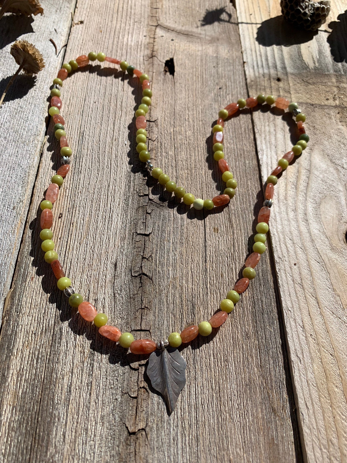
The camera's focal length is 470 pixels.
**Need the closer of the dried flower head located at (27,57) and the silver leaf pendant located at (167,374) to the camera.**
The nearer one is the silver leaf pendant.

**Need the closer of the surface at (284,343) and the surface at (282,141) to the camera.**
The nearer one is the surface at (284,343).

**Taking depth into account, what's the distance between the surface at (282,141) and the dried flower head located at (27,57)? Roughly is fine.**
About 17 cm, straight-line.

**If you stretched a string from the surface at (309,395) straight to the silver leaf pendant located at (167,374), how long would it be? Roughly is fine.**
7 cm

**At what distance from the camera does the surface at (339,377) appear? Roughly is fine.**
It's roughly 24 cm from the lens.

